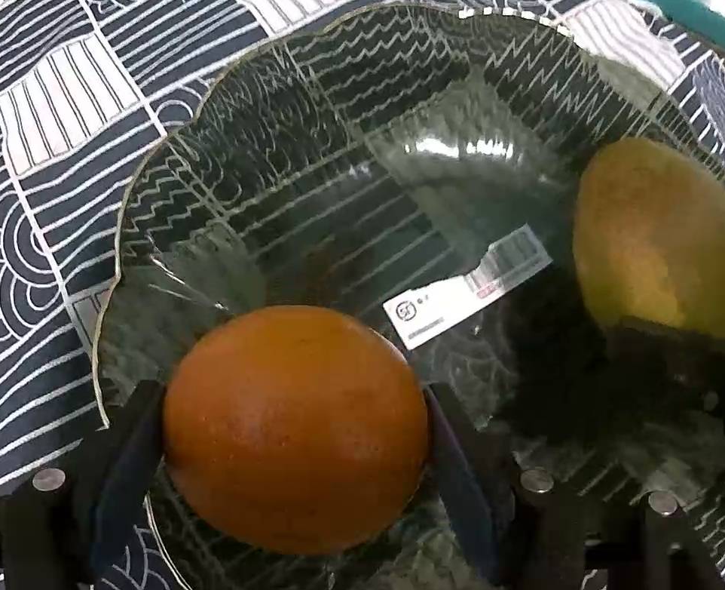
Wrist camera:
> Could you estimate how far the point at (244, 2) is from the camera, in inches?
7.9 inches
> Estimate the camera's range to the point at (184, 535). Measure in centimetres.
12.4 centimetres
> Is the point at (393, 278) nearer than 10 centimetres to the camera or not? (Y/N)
N
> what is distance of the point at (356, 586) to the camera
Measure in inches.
5.3 inches
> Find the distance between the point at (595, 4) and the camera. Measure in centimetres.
21.6 centimetres
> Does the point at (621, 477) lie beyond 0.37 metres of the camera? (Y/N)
N
